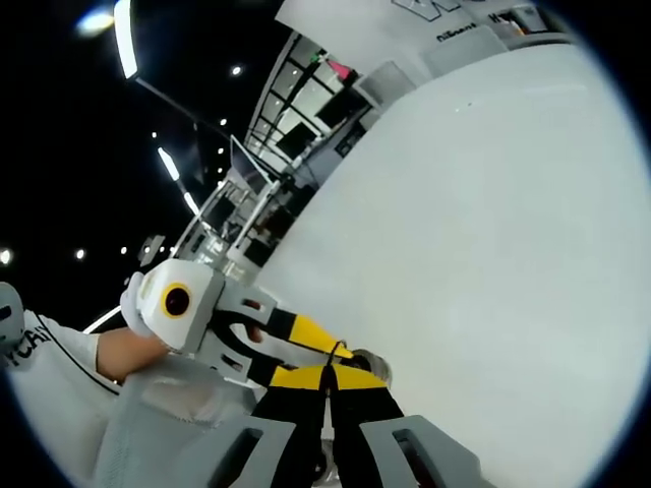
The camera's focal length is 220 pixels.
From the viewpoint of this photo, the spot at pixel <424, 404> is 97 mm away.
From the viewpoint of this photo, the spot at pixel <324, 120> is 2839 mm away.
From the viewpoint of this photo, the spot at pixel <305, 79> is 2474 mm away.
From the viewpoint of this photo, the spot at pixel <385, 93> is 1271 mm away.
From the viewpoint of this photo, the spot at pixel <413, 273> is 172 mm away.
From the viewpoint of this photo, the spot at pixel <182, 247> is 4672 mm away.
